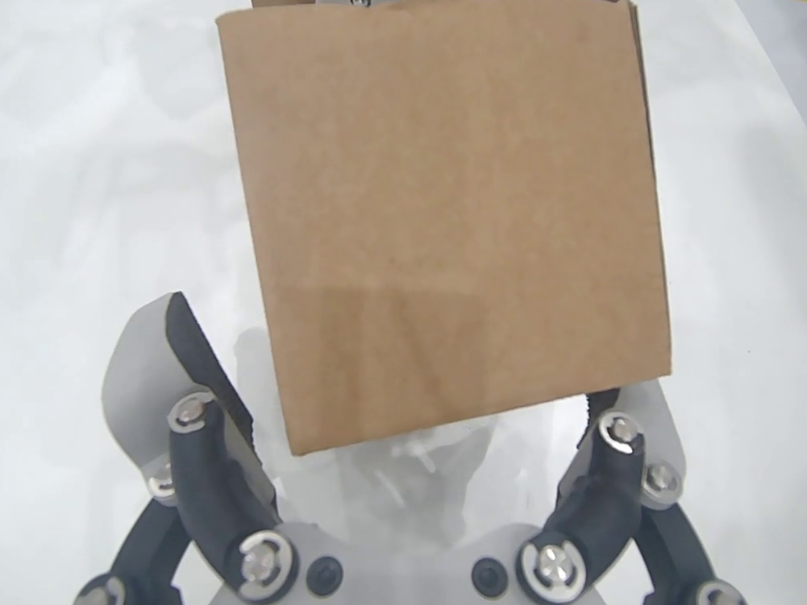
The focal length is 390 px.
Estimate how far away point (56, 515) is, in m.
0.13
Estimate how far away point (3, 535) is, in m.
0.12
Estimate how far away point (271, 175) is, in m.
0.07
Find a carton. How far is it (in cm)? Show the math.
Pixel: (444, 158)
Edges: (241, 168), (645, 105)
Size in the image = √((645 − 241)² + (168 − 105)²) = 409 px
True size ≈ 8.3 cm
Depth = focal length × true size ÷ size in the image = 390 × 8.3 ÷ 409 = 7.9 cm
